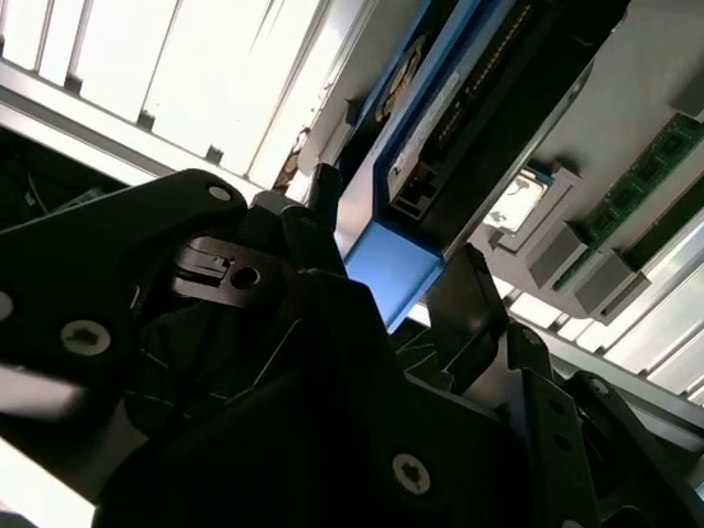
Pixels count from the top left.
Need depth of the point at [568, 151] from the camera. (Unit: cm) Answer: 26.3 cm
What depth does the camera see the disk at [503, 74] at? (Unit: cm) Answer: 10.6 cm
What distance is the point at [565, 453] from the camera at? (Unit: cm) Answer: 8.3 cm
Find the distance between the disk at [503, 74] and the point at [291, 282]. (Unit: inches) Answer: 2.4 in
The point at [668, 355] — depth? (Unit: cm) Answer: 34.2 cm
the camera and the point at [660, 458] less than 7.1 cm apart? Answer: nope
